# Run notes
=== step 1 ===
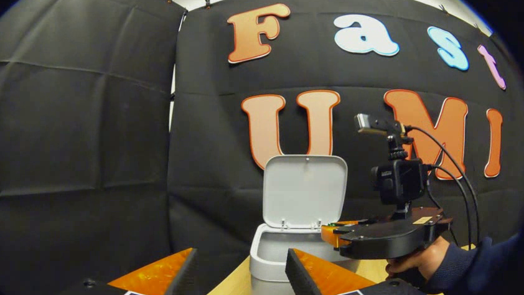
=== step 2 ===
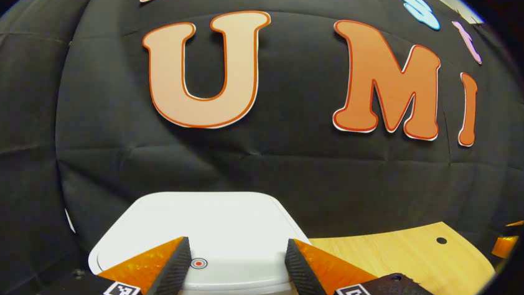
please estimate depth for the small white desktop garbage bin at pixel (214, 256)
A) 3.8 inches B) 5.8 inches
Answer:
B
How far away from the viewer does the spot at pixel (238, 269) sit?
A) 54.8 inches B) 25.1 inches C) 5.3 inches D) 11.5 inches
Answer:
C
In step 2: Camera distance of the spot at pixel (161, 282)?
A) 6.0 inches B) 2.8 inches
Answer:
B
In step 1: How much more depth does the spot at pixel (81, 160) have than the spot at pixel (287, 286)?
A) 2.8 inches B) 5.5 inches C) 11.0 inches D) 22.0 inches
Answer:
B
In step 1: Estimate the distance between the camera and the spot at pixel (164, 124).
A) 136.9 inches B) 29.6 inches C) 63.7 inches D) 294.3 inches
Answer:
B
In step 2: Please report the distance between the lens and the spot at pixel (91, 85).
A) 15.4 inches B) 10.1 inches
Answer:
A
